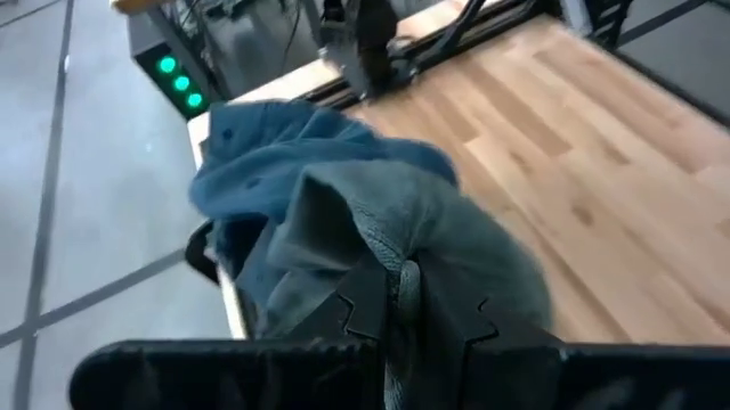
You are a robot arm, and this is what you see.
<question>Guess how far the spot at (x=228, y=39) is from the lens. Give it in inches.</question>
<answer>96.8</answer>
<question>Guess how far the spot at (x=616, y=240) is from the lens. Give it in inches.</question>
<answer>18.9</answer>
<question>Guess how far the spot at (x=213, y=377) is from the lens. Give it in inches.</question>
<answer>1.4</answer>
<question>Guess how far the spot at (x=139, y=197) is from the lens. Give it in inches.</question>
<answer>76.2</answer>
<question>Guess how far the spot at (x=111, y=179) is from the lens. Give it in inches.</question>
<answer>81.2</answer>
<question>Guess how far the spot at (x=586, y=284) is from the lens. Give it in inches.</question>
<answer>18.2</answer>
